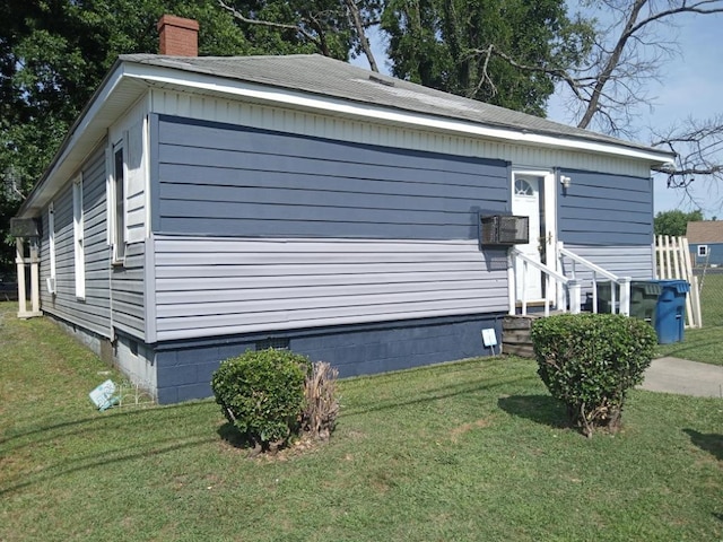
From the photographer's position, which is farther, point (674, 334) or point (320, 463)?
point (674, 334)

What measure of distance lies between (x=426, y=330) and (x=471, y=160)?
243 cm

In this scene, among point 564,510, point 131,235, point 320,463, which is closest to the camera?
point 564,510

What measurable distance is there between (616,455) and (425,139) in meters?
4.68

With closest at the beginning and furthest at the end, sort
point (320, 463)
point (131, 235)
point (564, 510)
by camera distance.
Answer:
point (564, 510) → point (320, 463) → point (131, 235)

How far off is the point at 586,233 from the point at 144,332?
274 inches

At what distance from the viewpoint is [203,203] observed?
5.82 meters

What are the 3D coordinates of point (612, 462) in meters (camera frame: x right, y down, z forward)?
(1.72, 1.31, 3.96)

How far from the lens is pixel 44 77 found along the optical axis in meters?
18.4

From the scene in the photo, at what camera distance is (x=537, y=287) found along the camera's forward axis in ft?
30.3

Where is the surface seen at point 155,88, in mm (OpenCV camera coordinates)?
(-1970, -1743, 5531)

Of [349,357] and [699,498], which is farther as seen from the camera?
[349,357]

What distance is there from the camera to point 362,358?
698cm

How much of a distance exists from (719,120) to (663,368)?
16.1m

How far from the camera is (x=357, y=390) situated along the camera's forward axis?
6133mm

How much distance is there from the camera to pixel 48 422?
512cm

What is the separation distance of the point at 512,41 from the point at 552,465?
26692 mm

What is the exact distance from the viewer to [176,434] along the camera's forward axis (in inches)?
184

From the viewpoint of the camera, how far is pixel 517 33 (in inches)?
1081

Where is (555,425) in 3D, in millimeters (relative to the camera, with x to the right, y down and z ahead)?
(1571, 1250, 4695)

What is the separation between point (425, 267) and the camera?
7.55m

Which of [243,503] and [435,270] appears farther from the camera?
[435,270]

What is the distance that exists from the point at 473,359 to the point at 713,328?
5423mm
